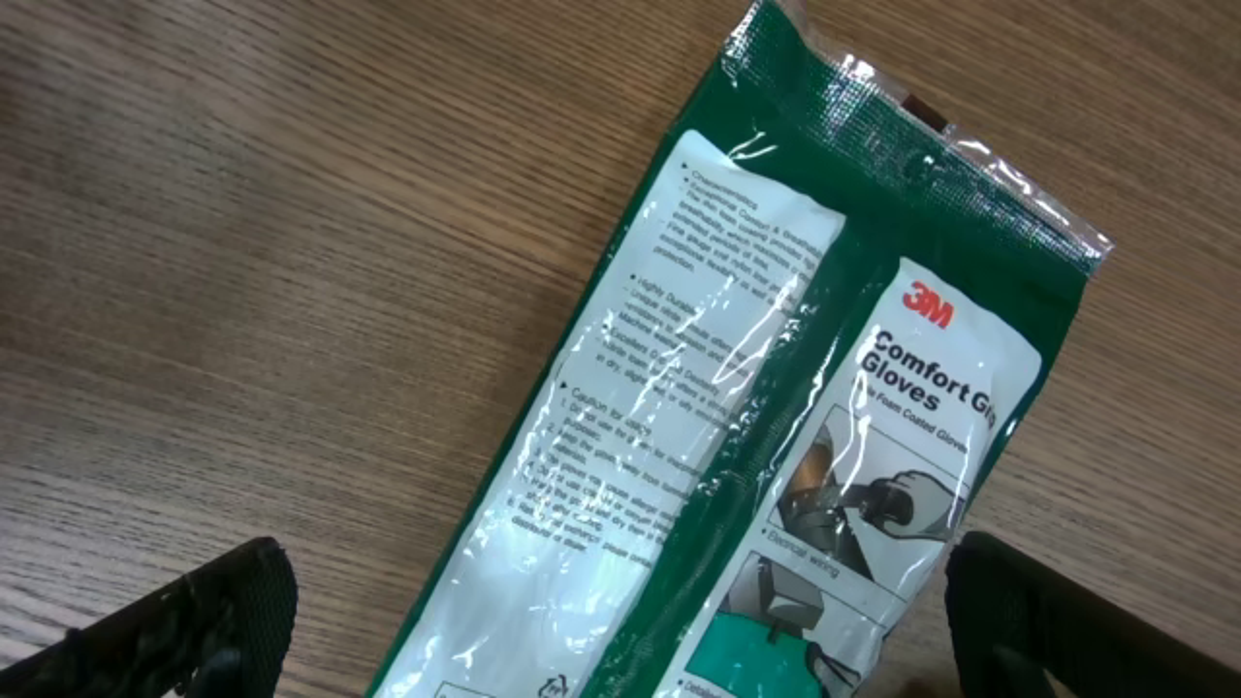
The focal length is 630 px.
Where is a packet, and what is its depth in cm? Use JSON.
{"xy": [790, 380], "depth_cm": 17.5}
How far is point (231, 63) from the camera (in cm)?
16.2
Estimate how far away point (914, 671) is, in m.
0.198
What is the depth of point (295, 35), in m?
0.164
